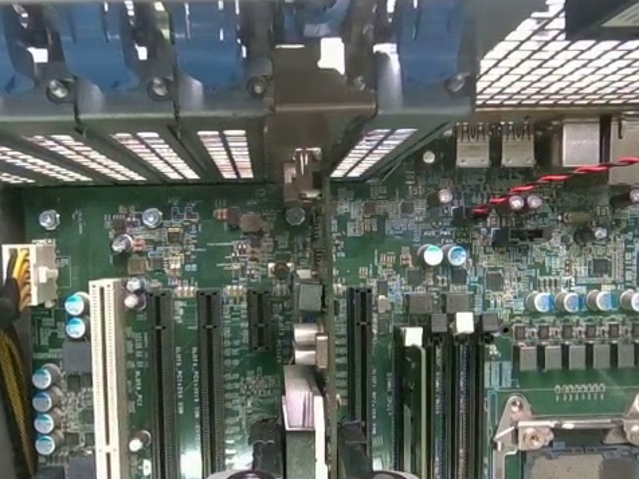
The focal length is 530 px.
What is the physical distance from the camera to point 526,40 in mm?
124

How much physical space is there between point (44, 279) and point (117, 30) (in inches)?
5.01

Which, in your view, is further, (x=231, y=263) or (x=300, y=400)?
(x=231, y=263)

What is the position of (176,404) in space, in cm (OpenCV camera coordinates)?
(-5.8, 6.7, 20.8)

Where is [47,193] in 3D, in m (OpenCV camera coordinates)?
(-0.109, -0.019, 0.206)

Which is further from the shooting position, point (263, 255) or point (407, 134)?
point (263, 255)

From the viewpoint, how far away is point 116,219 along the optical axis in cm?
20.8

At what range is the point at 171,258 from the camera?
0.210 metres

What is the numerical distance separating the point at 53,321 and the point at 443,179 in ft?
0.553

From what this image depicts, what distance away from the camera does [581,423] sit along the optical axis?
0.216 metres

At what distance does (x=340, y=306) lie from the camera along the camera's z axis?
0.214m

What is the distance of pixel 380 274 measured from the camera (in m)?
0.218

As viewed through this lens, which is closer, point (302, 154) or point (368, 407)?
point (302, 154)

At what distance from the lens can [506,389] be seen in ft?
0.728

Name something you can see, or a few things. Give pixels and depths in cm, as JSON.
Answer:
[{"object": "gpu", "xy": [306, 416], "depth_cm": 13.9}, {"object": "motherboard", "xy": [500, 283], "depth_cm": 22.2}]

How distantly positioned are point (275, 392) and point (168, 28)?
0.497ft

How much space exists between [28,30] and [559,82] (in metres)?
0.140

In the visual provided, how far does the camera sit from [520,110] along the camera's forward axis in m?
0.187
